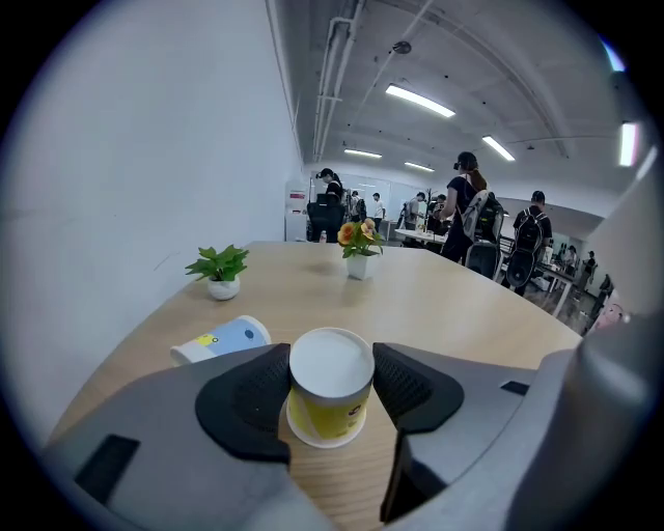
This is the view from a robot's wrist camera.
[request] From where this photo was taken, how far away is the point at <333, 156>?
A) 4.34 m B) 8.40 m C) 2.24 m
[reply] A
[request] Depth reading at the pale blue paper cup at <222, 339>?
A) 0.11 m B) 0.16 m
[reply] A
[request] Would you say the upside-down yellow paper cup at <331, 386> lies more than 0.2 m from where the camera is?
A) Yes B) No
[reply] B
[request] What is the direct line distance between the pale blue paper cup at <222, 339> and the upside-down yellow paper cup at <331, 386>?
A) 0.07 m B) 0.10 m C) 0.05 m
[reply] B
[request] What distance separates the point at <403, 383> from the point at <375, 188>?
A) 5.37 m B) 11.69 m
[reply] A
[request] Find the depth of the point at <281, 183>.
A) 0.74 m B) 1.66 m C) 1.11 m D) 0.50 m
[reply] B
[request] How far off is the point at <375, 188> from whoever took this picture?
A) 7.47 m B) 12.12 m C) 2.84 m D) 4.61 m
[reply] D
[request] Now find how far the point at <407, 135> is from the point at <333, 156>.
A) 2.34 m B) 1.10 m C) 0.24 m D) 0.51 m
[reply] A
